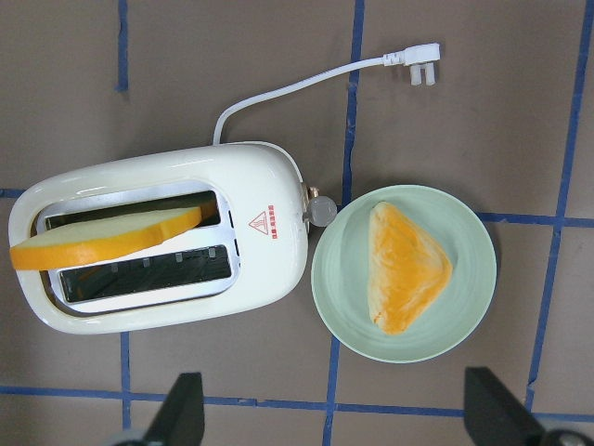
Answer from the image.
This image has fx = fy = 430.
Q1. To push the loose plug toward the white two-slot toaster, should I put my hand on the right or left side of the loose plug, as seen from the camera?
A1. Right

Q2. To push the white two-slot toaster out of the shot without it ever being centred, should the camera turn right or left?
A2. Right

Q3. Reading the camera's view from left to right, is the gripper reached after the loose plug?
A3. No

